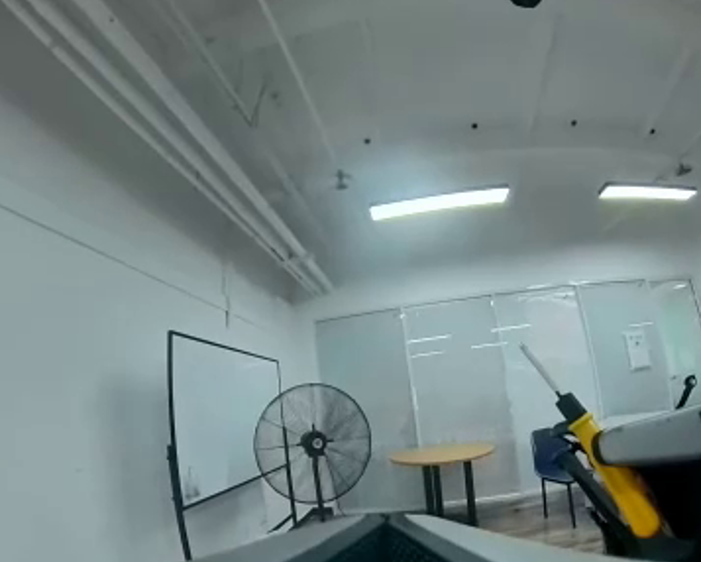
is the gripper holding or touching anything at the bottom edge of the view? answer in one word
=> nothing
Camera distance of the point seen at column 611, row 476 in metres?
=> 0.11 m.
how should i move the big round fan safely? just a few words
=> switch it off, then hold the stand
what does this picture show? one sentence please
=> a white room with a whiteboard, a big black fan, a round wooden table and a chair, with part of some yellow and black equipment on the right.
